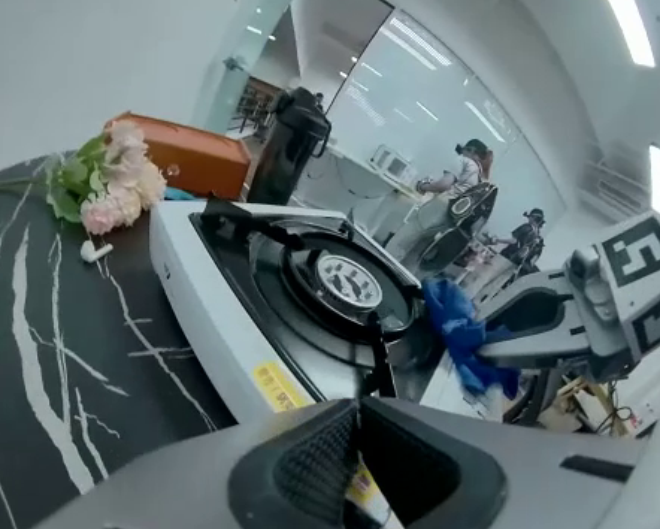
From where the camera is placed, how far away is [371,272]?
24.5cm

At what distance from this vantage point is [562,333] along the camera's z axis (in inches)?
4.86

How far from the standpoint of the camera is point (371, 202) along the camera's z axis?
2.459 metres

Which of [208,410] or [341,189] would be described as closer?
[208,410]

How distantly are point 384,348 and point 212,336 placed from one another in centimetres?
10.0

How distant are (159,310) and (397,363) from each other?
0.690 feet

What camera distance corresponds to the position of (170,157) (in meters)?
0.310

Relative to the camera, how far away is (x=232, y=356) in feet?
0.346

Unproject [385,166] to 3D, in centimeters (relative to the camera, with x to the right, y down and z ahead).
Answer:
(53.5, -97.4, 211.0)

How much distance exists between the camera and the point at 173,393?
0.442 feet

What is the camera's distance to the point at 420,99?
84.41 inches

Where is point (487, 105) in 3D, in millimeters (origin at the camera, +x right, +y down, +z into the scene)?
(1801, -1948, 2038)

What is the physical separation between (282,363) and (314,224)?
175 millimetres

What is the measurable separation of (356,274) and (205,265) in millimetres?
138

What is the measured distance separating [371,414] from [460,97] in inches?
124.63

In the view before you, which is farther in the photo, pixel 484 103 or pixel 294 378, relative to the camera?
pixel 484 103

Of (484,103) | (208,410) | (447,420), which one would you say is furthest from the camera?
(484,103)

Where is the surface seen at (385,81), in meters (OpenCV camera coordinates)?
(0.558, -2.007, 2.075)

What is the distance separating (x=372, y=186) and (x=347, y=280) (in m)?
2.324

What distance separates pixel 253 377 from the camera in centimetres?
9.9

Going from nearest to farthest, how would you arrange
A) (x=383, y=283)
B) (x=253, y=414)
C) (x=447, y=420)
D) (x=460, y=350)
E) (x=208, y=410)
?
1. (x=447, y=420)
2. (x=253, y=414)
3. (x=208, y=410)
4. (x=460, y=350)
5. (x=383, y=283)

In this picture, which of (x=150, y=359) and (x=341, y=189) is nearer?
(x=150, y=359)

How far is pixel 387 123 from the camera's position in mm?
2318
